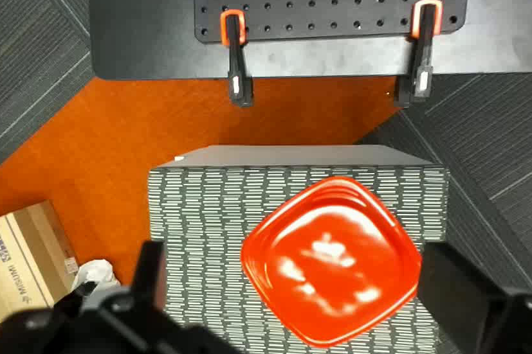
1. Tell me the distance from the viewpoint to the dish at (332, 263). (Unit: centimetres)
77.8 cm
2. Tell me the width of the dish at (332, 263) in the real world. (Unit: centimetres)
25.9 cm
